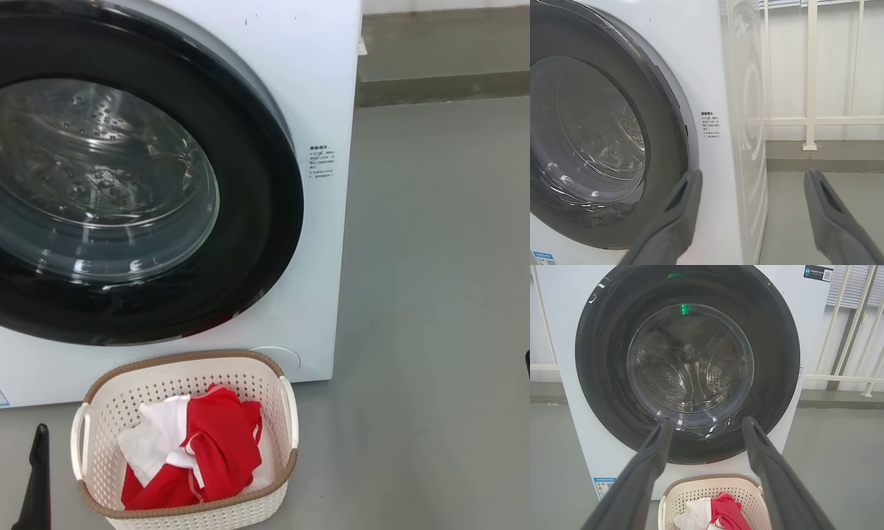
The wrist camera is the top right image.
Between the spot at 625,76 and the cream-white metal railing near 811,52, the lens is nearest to the spot at 625,76.
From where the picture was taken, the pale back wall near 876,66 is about 44 inches away.
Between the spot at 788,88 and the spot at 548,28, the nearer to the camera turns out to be the spot at 548,28.
